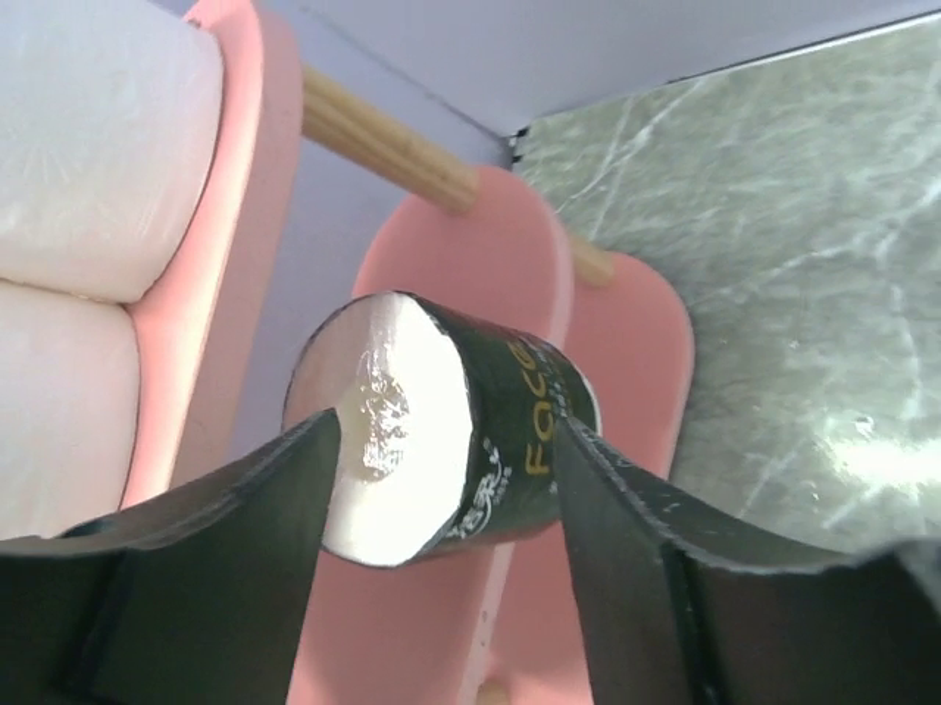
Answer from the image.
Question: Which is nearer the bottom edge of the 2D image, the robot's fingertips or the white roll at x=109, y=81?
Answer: The robot's fingertips

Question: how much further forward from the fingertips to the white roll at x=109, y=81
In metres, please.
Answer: 0.089 m

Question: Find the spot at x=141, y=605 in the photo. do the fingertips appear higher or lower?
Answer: Higher

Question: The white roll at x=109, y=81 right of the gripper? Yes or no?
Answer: No

